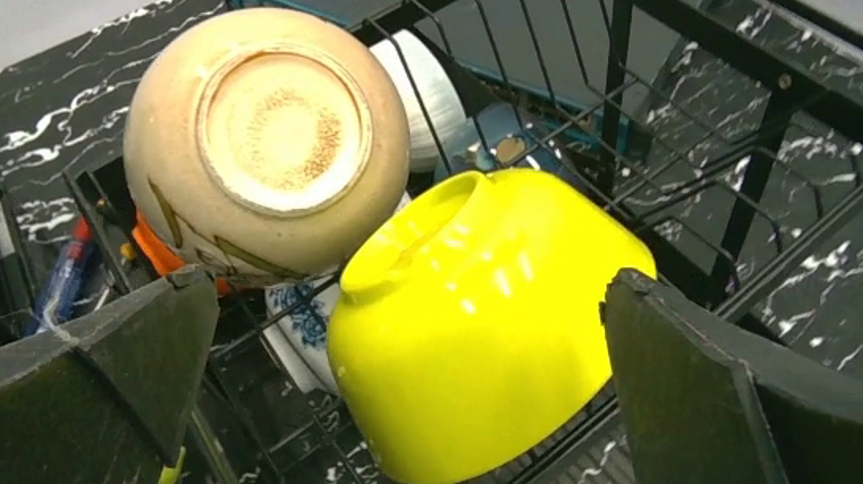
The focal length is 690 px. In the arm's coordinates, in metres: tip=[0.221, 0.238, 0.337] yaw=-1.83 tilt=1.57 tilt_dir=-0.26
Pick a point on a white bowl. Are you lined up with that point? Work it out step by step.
White bowl: at (437, 90)
Going straight down, the gripper lands at: (427, 371)
Offset right in the image ≈ -0.010 m
Offset up in the image ≈ 0.285 m
Image right, in the arm's axes = (cos(yaw), sin(yaw)) = (cos(-1.83), sin(-1.83)) = (-0.256, -0.967)
Image up, in the arm's axes = (-sin(yaw), cos(yaw)) = (0.967, -0.256)
Move = offset right · image right + offset up · image up = -0.010 · (-0.256, -0.967) + 0.285 · (0.967, -0.256) = (0.278, -0.063) m
Target = tip + move = (0.221, 0.238) + (0.278, -0.063) = (0.499, 0.175) m
Distance to move = √(0.278² + (-0.063)²) = 0.285 m
Lined up (within 0.02 m)? 0.285 ≥ 0.02, so no
